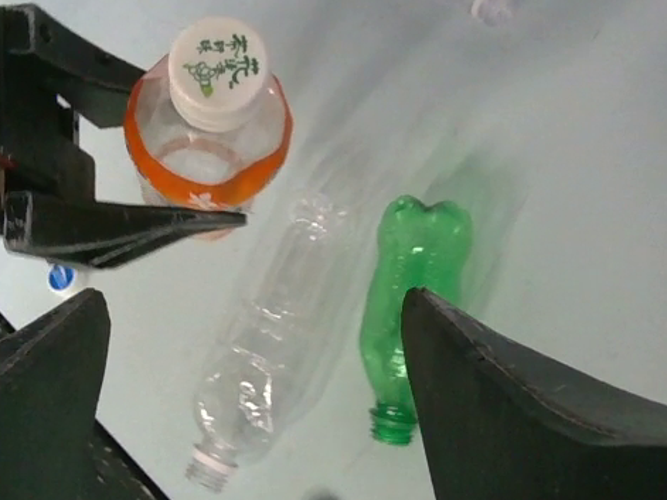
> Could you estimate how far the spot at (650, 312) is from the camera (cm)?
42 centimeters
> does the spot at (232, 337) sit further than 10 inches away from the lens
yes
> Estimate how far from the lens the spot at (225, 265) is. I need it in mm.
477 millimeters
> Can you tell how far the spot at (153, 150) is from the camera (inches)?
8 inches
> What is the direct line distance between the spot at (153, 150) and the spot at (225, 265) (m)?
0.27 meters
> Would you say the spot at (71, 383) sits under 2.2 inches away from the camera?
no
